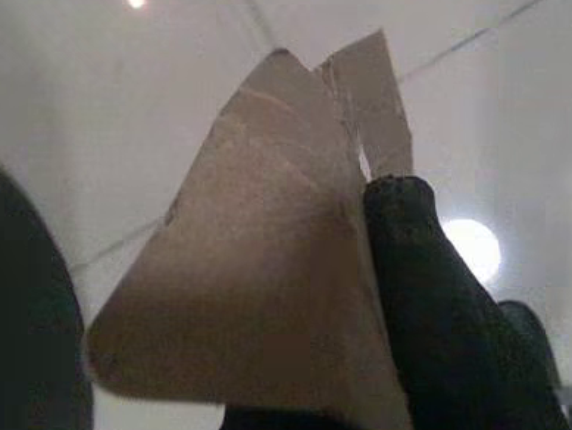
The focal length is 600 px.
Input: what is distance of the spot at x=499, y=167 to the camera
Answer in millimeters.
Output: 589
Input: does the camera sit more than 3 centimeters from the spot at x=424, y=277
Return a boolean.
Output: true
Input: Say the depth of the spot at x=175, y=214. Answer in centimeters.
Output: 6.9
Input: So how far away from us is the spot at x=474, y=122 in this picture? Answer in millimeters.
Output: 598
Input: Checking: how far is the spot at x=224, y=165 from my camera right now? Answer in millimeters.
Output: 75
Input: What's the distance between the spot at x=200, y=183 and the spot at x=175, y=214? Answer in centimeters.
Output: 0.6
